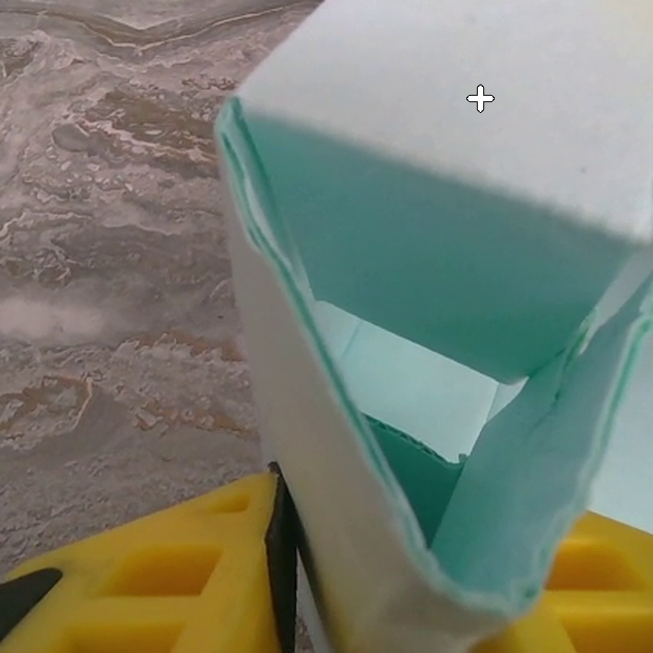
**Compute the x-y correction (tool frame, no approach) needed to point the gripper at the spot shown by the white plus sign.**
1 centimetre right, then 6 centimetres up

